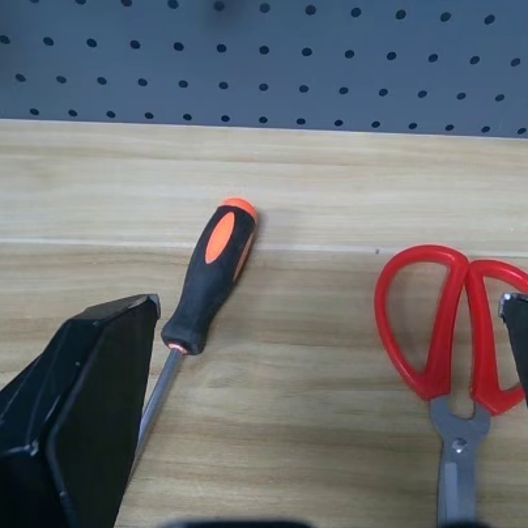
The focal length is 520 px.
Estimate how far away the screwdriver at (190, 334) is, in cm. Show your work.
Physical span ~ 2.0 cm
Endpoints: (166, 323), (206, 341)
Span in the image = sqrt((206 - 166)**2 + (341 - 323)**2) = 44 px
Distance from the camera = focal length * physical span / span in the image = 520 * 2.0 / 44 = 23.6 cm
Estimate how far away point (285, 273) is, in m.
0.264
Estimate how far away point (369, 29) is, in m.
0.292
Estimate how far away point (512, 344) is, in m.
0.102
